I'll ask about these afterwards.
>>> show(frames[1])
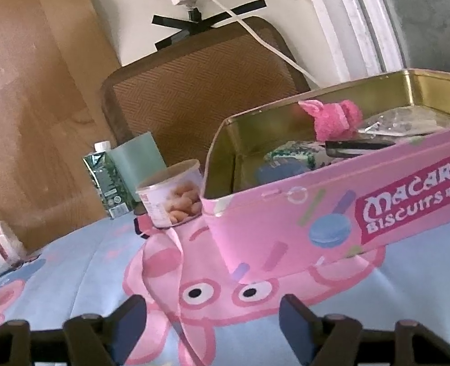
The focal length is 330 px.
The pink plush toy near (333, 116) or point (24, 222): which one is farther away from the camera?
point (24, 222)
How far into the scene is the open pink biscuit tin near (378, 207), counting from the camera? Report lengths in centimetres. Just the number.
20.3
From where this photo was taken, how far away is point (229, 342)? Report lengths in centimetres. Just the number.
18.6
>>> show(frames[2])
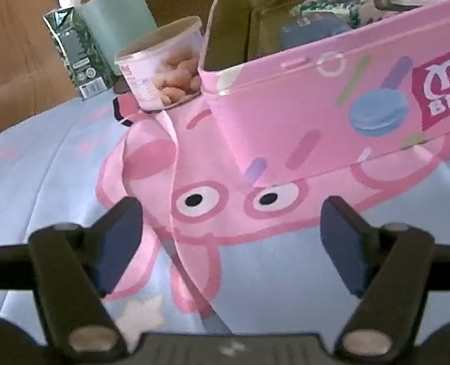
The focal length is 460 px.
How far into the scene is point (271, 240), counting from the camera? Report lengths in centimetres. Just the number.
21.2
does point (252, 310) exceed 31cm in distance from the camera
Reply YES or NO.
NO
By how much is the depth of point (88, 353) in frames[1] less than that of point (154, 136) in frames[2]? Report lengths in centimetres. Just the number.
27.1
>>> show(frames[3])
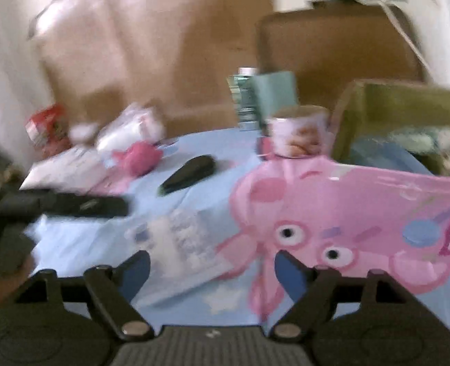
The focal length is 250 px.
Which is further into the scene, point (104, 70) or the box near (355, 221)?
point (104, 70)
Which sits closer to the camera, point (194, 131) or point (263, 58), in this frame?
point (263, 58)
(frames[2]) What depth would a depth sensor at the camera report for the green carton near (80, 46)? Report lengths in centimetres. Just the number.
53.0
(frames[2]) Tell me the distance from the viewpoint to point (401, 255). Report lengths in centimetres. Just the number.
8.3
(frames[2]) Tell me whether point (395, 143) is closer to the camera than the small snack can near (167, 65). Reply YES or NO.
YES
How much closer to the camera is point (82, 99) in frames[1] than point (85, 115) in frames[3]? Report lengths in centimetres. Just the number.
12.7
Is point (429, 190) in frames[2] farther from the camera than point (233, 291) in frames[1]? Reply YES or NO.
NO
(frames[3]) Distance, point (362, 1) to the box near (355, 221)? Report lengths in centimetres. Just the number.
50.2
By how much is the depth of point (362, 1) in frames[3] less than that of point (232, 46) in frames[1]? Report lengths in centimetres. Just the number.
20.3
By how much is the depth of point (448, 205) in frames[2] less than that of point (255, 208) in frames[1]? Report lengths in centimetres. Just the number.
3.1
